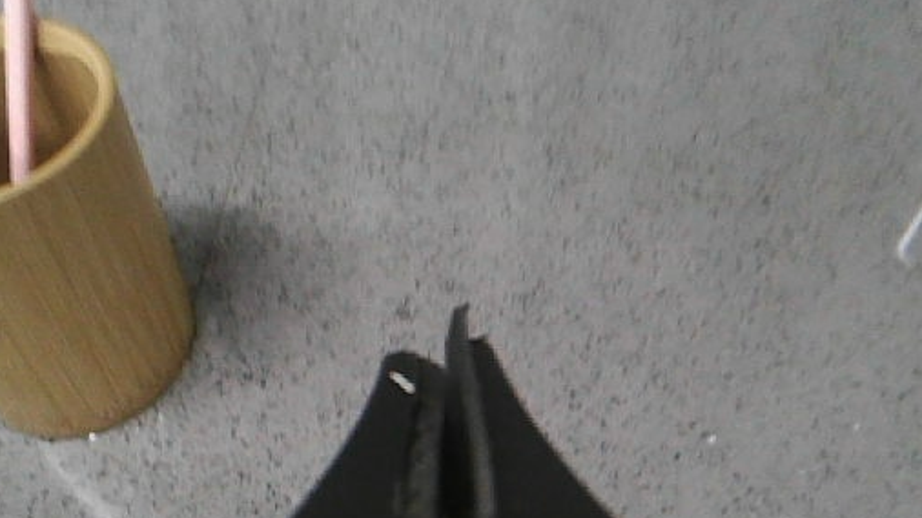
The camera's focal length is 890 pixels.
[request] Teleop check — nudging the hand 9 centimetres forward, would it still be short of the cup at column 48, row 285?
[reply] yep
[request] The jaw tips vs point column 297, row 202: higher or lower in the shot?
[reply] lower
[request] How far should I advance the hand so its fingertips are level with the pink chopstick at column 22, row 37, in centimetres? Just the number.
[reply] 16.8
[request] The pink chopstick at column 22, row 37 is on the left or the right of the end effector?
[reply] left
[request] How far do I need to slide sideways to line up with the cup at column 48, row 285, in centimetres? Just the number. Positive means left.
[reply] 11.1
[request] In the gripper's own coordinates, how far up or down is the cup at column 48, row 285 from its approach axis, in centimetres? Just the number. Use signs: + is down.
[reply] 4.9
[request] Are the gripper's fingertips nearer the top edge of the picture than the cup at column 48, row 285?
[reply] nope
